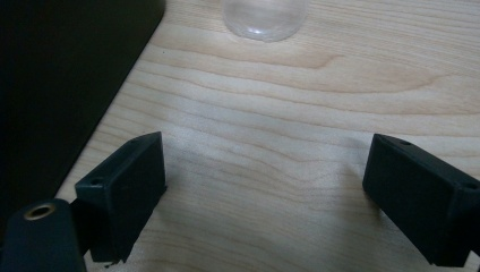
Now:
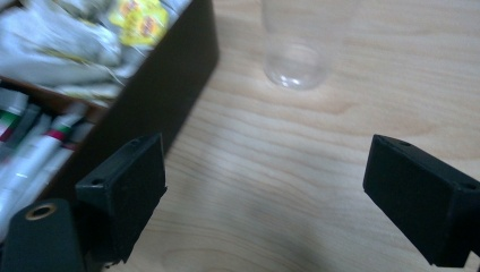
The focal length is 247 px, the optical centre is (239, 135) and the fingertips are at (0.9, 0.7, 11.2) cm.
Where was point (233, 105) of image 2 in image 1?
[184, 65]
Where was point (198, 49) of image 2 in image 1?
out of view
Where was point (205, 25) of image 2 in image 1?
out of view
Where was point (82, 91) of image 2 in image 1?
out of view
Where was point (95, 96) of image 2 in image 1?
out of view
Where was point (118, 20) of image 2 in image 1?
out of view
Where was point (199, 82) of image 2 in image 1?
[141, 40]
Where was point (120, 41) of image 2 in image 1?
out of view
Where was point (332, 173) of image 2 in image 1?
[315, 143]
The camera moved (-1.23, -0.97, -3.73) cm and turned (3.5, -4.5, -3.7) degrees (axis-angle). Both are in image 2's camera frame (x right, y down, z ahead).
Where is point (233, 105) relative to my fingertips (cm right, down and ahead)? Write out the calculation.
In image 1: (184, 65)
Lens distortion: small
Without the rotation = (184, 65) rotated by (-3.5, 4.5, 3.7) degrees = (209, 79)
Parallax in y = 79 − 105 = -26 px
Pixels from centre = 79 − 135 = -56 px
Depth = (focal length × move down − pixels from centre × move ahead) ÷ parallax = (247 × (-0.97) − (-56) × (-3.73)) ÷ (-26) = (-239.59 − 208.88) ÷ (-26) = -448.47 ÷ (-26) = 17.2 cm
Right of the camera = (x − centre x) × depth ÷ focal length = (233 − 239) × 17.2 ÷ 247 = -0.4 cm
Down from the camera = (y − centre y) × depth ÷ focal length = (105 − 135) × 17.2 ÷ 247 = -2.1 cm
From the fingertips = (right, down, depth) − fingertips = (-0.4, -2.1, 17.2) − (0.9, 0.7, 11.2) = (-1.3, -2.8, 6.0) cm
Would the fingertips close on that exact spot? no
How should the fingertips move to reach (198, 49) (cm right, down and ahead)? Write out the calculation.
In image 1: out of view, so can't triangulate
Estimated depth ≈ 15.5 cm
Right of the camera = (x − centre x) × depth ÷ focal length = (198 − 239) × 15.5 ÷ 247 = -2.6 cm
Down from the camera = (y − centre y) × depth ÷ focal length = (49 − 135) × 15.5 ÷ 247 = -5.4 cm
From the fingertips = (right, down, depth) − fingertips = (-2.6, -5.4, 15.5) − (0.9, 0.7, 11.2) = (-3.5, -6.1, 4.3) cm
Would the fingertips close on that exact spot? no
